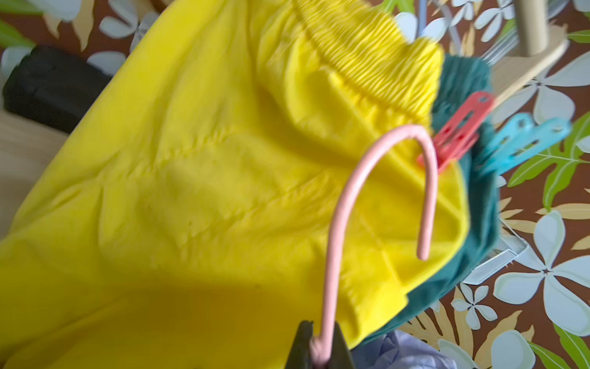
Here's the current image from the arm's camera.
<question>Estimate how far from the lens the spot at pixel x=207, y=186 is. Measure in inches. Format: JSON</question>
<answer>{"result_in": 8.2}</answer>
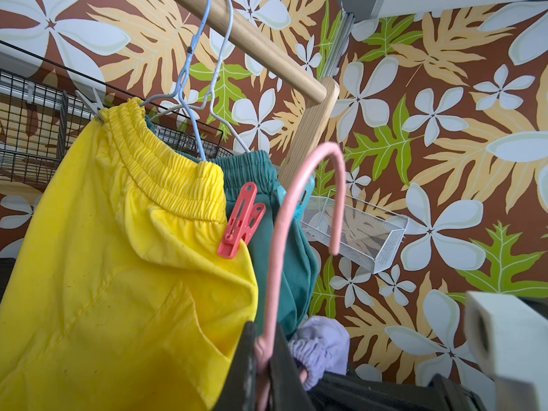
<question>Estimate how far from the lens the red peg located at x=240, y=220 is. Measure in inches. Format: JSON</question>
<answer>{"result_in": 6.5}</answer>
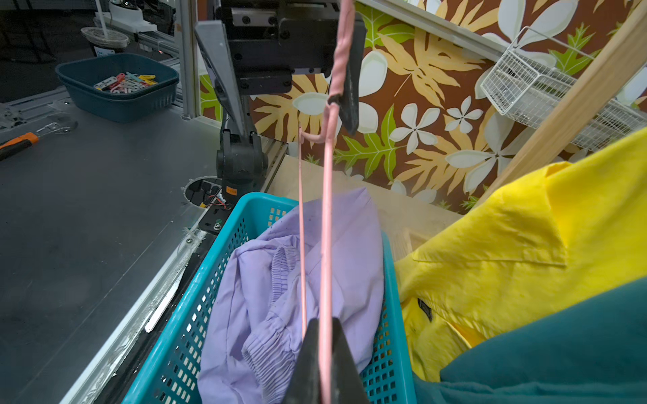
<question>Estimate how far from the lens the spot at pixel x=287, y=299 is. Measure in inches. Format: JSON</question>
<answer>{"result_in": 9.6}</answer>
